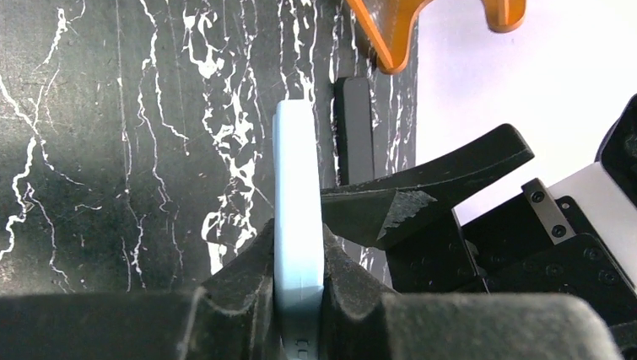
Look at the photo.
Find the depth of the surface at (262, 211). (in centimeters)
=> roughly 30.4 cm
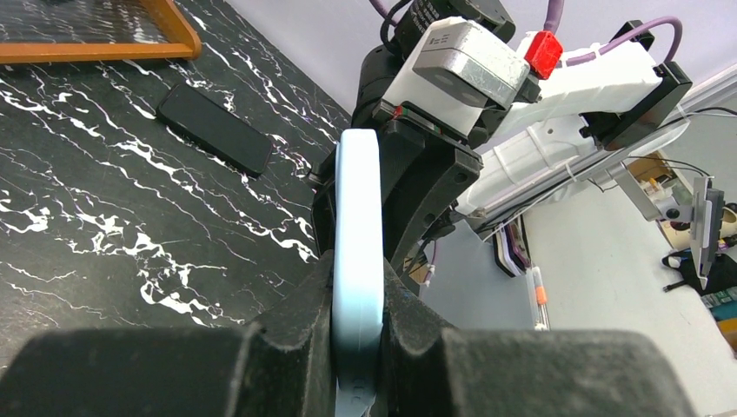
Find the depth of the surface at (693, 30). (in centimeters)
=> roughly 61.0 cm
